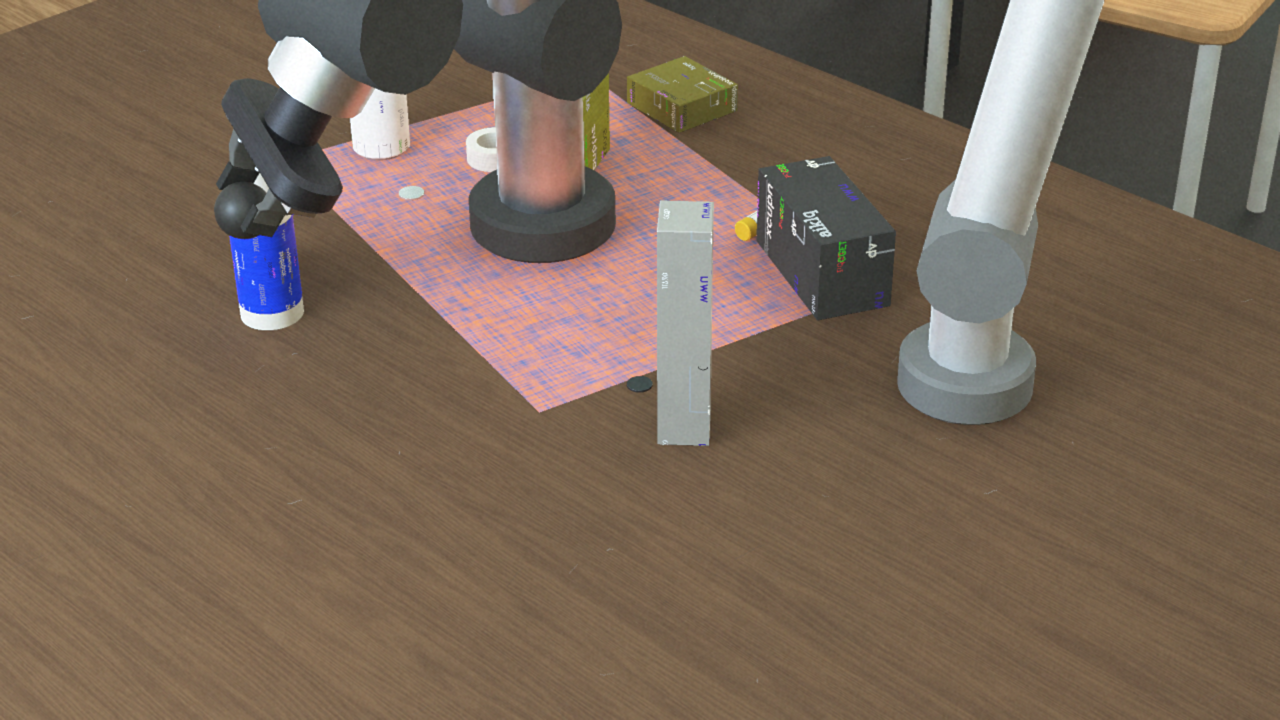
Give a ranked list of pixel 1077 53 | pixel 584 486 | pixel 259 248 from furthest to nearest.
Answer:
1. pixel 259 248
2. pixel 584 486
3. pixel 1077 53

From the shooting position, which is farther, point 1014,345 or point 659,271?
point 1014,345

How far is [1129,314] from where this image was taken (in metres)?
1.667

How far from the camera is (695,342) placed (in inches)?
57.86

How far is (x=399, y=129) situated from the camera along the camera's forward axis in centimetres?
188.0

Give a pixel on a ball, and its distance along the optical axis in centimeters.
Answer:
[237, 207], 148.6 centimeters

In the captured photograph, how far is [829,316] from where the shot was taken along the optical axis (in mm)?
1663

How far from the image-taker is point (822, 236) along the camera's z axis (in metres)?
1.631

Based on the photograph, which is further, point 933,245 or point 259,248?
point 259,248

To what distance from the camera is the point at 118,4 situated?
2.186 metres

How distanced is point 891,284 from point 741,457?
0.244m

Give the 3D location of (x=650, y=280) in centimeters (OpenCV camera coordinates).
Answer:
(0.9, -6.7, 171.5)

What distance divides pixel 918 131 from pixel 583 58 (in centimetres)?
41.3

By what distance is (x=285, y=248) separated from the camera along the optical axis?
1.625m

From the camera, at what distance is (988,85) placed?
1.425 meters

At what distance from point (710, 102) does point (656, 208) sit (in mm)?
175

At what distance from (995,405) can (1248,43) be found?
91.50 inches

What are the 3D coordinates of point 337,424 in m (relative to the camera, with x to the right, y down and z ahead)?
(-0.229, 0.049, 1.548)
